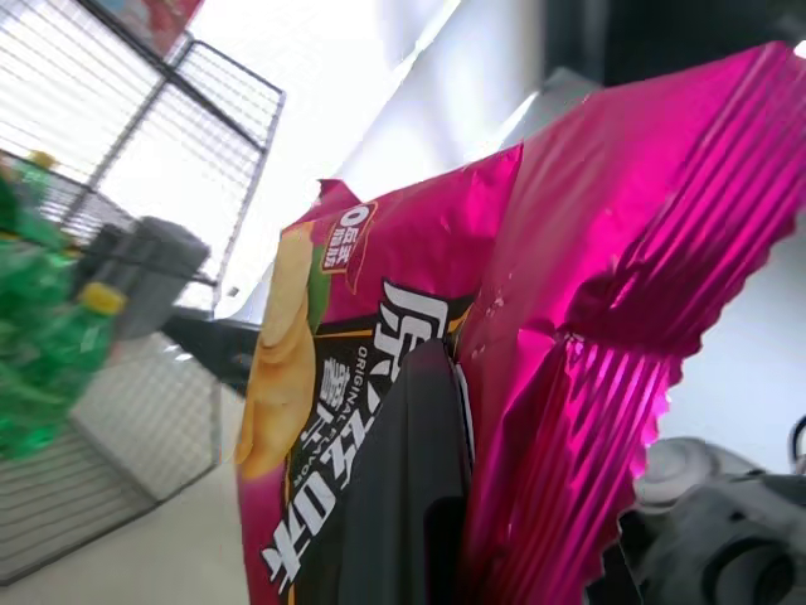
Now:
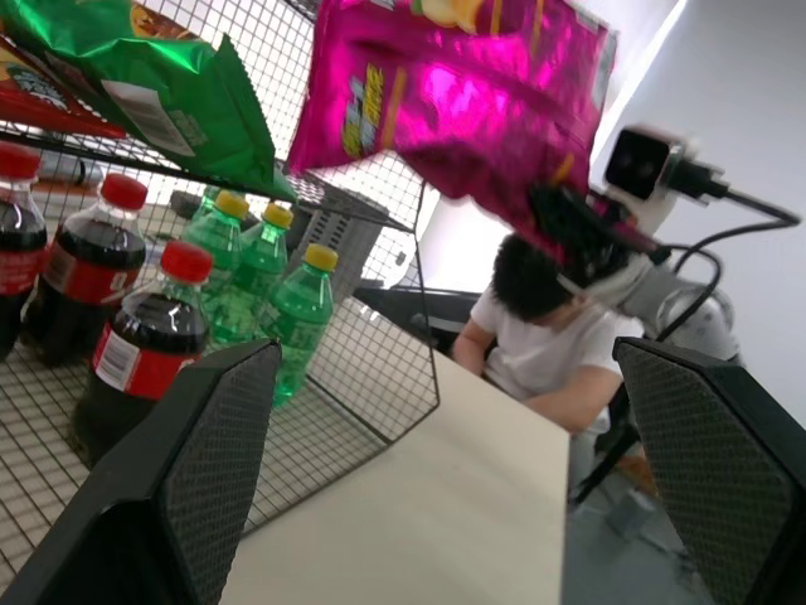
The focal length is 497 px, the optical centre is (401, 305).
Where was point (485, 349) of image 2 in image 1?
hidden
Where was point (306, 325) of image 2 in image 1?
[72, 370]
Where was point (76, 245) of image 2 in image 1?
out of view
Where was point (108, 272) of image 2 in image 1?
out of view
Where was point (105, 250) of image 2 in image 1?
out of view
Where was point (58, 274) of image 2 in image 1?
out of view
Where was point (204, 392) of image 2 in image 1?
on the gripper
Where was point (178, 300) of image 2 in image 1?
out of view
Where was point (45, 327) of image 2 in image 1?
out of view
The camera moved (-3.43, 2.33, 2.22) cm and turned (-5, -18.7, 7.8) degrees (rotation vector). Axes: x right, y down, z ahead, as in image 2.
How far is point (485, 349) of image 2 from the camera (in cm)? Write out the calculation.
Same point in image 1: hidden, so can't triangulate
Estimated depth ≈ 123.3 cm
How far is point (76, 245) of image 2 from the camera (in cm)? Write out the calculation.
Same point in image 1: out of view, so can't triangulate
Estimated depth ≈ 34.4 cm
